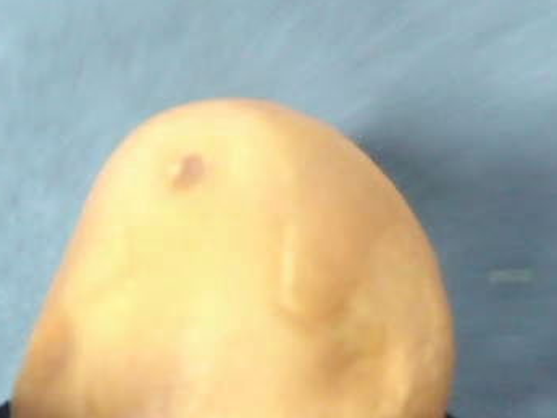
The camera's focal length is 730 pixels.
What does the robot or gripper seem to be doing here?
Possibly holding or picking something up
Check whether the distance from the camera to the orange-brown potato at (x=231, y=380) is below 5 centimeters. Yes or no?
no
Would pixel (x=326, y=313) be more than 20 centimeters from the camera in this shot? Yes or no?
no
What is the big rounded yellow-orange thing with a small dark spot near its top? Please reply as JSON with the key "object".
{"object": "a smooth, lumpy rounded item, possibly a potato or a fruit"}
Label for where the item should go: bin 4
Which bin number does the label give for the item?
Bin 4
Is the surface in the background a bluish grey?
Yes, bluish grey
